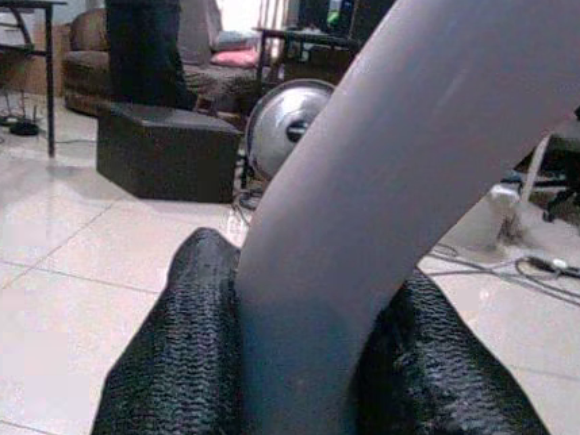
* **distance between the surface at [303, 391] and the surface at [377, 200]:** 2.7 centimetres
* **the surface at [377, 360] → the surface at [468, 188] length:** 2.4 centimetres
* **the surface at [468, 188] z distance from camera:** 6.8 centimetres
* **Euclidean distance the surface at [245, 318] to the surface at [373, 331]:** 1.7 centimetres
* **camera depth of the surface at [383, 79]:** 6.6 centimetres
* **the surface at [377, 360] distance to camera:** 6.9 centimetres
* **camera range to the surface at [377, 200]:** 6.6 centimetres
